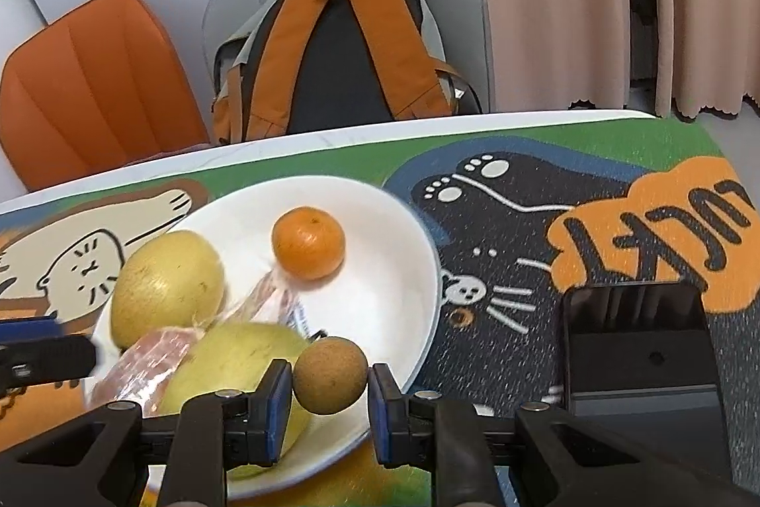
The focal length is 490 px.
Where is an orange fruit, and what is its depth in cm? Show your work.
Location: (305, 239)
Endpoints: (308, 206), (308, 280)
Size in pixels = 280 − 206 = 74 px
True size ≈ 4.2 cm
Distance from the camera = focal length × true size / size in pixels = 490 × 4.2 / 74 = 27.8 cm
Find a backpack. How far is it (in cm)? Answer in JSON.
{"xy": [352, 51], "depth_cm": 60.3}
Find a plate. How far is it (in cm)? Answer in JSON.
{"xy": [382, 298], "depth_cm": 26.1}
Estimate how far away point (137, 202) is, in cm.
45.9
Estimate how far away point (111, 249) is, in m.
0.415
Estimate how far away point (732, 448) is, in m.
0.145
